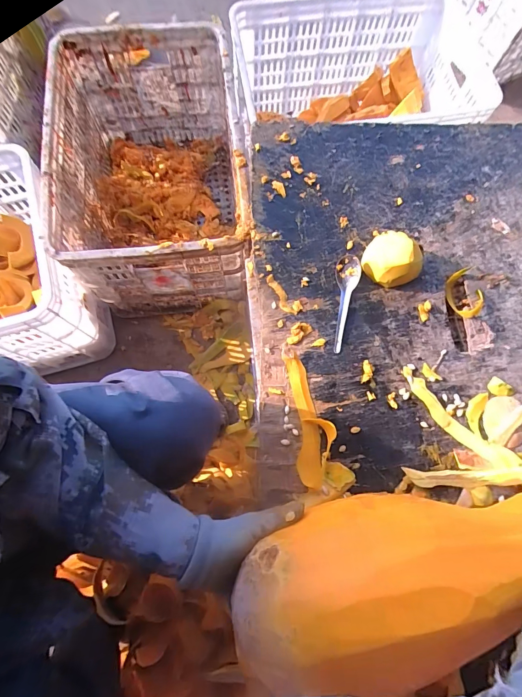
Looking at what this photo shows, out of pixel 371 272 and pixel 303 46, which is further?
pixel 303 46

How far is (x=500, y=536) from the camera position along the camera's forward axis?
367mm

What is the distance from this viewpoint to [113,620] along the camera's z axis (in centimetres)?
58.4

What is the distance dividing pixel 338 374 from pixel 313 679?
349 mm

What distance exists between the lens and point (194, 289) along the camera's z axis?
30.57 inches

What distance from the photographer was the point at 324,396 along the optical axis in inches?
20.92

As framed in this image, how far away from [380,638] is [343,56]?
1.175 metres

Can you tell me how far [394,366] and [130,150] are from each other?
0.875 m

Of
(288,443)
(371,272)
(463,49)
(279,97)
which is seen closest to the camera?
(288,443)

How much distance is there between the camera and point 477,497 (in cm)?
48.7

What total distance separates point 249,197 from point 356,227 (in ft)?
0.638

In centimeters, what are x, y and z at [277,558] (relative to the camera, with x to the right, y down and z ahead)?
(1.7, 20.8, 34.7)

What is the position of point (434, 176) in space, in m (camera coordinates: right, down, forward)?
(0.316, -0.315, 0.640)

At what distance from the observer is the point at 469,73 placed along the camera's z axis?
760 mm

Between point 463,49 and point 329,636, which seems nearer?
point 329,636

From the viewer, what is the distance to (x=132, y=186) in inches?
35.76

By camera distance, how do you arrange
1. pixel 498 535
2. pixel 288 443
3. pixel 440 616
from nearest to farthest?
pixel 440 616, pixel 498 535, pixel 288 443

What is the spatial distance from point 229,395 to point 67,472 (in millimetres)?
489

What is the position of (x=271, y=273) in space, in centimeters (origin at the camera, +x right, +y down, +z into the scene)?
(1.7, -12.4, 58.0)

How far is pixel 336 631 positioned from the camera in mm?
298

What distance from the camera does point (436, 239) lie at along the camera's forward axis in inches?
24.09

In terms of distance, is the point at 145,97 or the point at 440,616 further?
the point at 145,97

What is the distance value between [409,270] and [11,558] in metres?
0.647
